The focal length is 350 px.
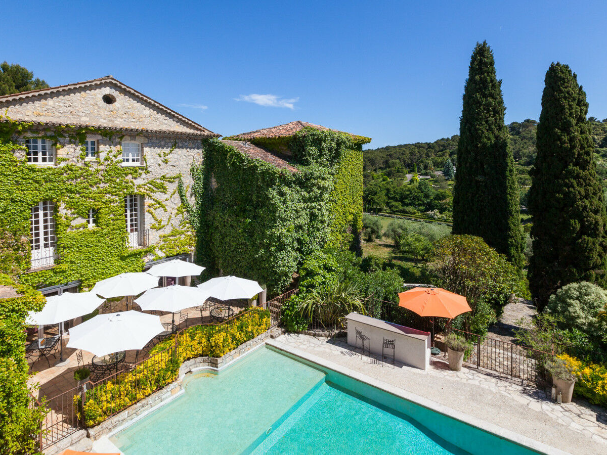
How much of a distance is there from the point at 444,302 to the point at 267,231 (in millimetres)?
8190

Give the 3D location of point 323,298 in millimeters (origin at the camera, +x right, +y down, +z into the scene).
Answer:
(909, 3238, 15817)

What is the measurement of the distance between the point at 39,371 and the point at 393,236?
44072 mm

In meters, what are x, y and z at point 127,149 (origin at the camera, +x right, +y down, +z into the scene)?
(-8.65, -3.80, 16.60)

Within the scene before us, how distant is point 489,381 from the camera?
12.0 metres

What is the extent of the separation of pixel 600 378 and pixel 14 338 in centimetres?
1603

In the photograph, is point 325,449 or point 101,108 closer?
point 325,449

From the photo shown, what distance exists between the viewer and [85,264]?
15.3 metres

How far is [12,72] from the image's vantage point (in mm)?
36025

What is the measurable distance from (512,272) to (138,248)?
18255mm

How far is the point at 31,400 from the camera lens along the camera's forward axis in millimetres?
8475

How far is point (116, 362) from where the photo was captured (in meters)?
10.8

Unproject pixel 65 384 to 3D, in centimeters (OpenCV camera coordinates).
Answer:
(-757, 501, 1069)

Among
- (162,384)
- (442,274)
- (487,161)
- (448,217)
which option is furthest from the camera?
(448,217)

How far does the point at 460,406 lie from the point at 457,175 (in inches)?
701

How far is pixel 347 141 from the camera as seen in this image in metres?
21.8

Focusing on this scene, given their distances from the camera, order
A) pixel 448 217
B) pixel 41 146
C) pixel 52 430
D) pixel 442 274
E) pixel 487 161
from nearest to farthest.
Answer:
pixel 52 430
pixel 41 146
pixel 442 274
pixel 487 161
pixel 448 217

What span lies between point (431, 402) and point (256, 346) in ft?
21.9

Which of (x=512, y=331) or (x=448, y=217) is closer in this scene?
(x=512, y=331)

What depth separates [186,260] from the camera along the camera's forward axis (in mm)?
19584

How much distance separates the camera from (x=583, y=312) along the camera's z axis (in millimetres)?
14589

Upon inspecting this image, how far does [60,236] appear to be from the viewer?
47.6ft

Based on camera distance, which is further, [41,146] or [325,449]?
[41,146]
